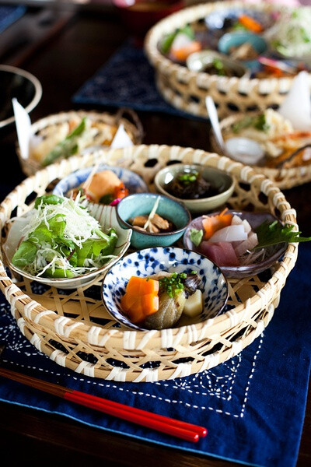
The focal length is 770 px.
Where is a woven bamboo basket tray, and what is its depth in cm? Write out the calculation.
Pixel: (94, 115)
Endpoints: (16, 146), (136, 115)
Size in the image = √((136 - 16)² + (146 - 115)²) = 124 px
Actual size ≈ 17.0 cm
Depth = focal length × actual size / size in the image = 770 × 17.0 / 124 = 105.6 cm
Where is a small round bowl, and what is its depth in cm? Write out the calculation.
Pixel: (83, 279)
Endpoints: (7, 260), (130, 238)
Size in the image = √((130 - 7)² + (260 - 238)²) = 125 px
Actual size ≈ 13.2 cm
Depth = focal length × actual size / size in the image = 770 × 13.2 / 125 = 81.3 cm
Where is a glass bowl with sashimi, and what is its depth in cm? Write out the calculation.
Pixel: (238, 240)
Endpoints: (183, 236), (286, 245)
Size in the image = √((286 - 183)² + (245 - 236)²) = 103 px
Actual size ≈ 10.7 cm
Depth = focal length × actual size / size in the image = 770 × 10.7 / 103 = 80.0 cm
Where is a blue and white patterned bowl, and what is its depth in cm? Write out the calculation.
Pixel: (165, 264)
Endpoints: (103, 279), (226, 281)
Size in the image = √((226 - 103)² + (281 - 279)²) = 123 px
Actual size ≈ 12.1 cm
Depth = focal length × actual size / size in the image = 770 × 12.1 / 123 = 75.7 cm
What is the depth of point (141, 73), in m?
1.275
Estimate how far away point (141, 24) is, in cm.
132.2
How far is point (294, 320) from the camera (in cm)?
78.6
